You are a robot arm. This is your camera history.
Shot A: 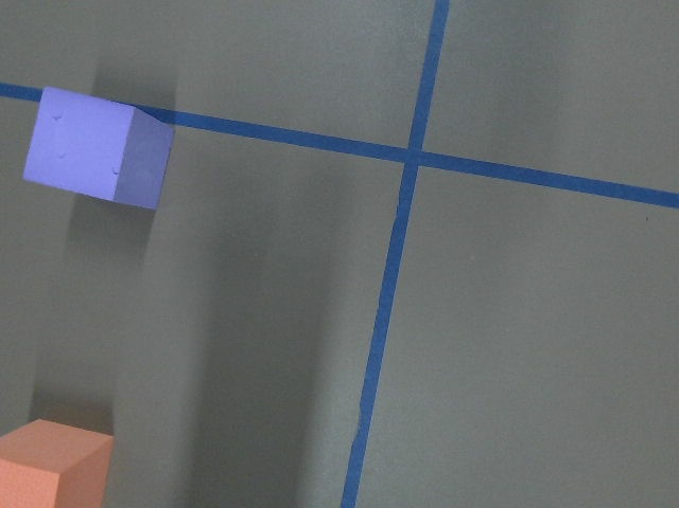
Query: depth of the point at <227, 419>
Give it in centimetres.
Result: about 35.6 cm
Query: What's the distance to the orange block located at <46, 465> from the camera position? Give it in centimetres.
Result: about 30.6 cm
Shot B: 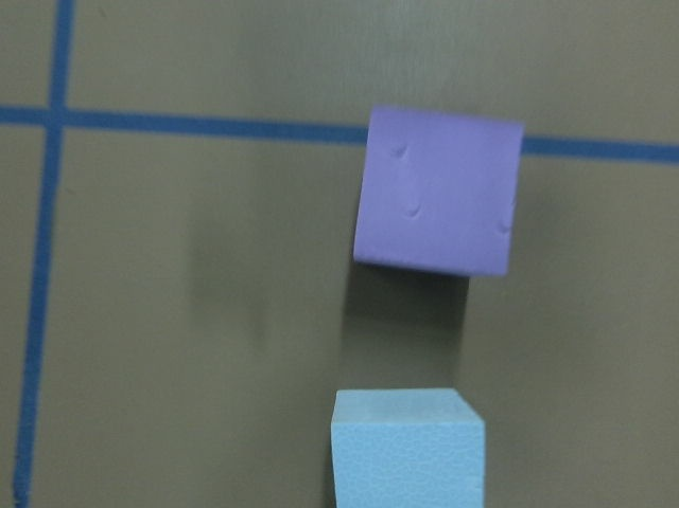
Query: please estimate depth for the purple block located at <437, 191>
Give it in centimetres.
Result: about 21.1 cm
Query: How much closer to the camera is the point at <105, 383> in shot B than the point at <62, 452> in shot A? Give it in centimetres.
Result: 5.7 cm
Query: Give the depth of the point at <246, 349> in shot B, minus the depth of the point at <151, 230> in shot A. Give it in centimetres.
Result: -9.2 cm
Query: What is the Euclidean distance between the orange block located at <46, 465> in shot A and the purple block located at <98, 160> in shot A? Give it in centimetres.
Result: about 19.5 cm
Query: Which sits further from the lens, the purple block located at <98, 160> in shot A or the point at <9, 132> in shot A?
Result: the point at <9, 132> in shot A
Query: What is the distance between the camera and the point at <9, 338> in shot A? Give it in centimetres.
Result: about 36.7 cm
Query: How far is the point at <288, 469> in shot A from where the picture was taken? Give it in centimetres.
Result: about 35.3 cm
